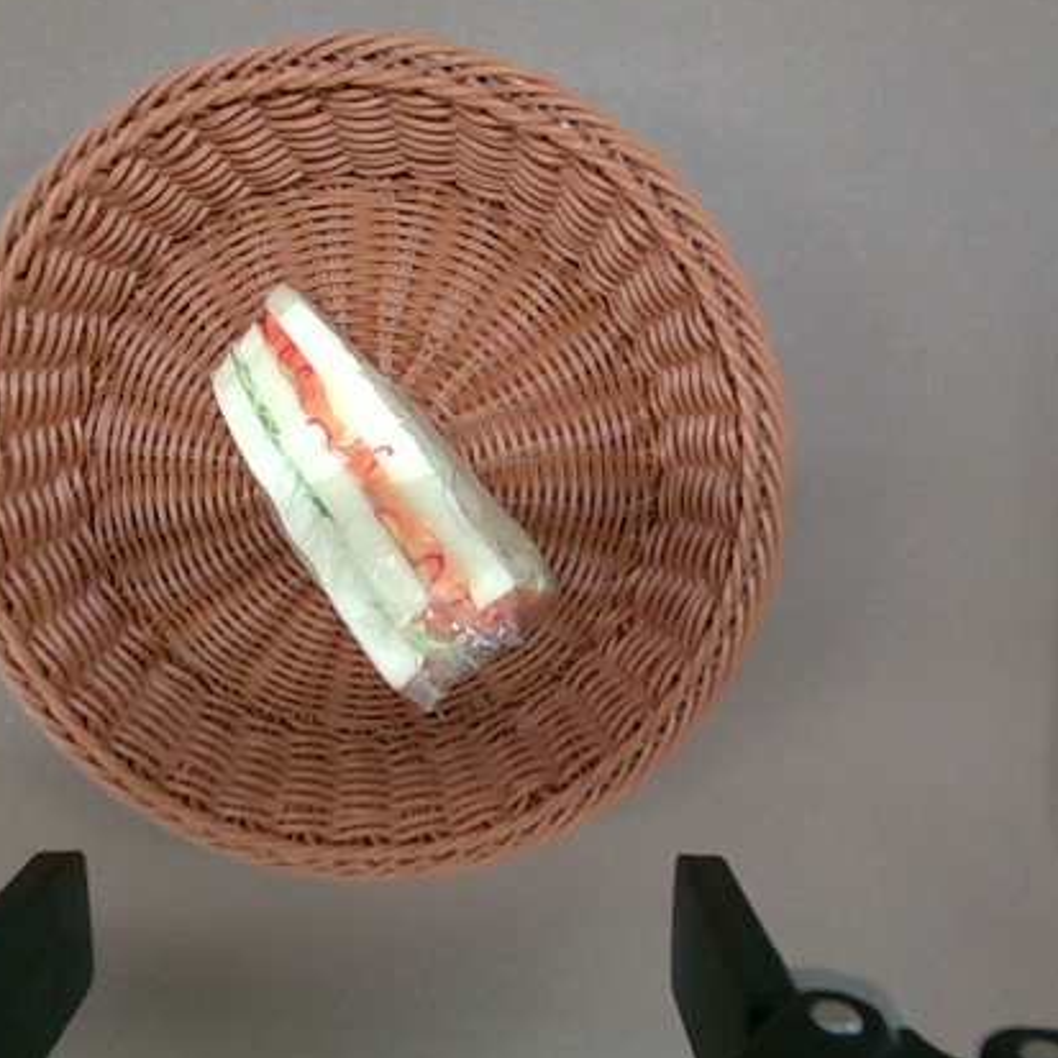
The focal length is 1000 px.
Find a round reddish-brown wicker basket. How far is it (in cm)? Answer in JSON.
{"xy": [493, 236], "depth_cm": 36.4}
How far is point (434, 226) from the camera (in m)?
0.360
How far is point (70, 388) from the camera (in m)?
0.366
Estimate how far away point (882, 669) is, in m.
0.416
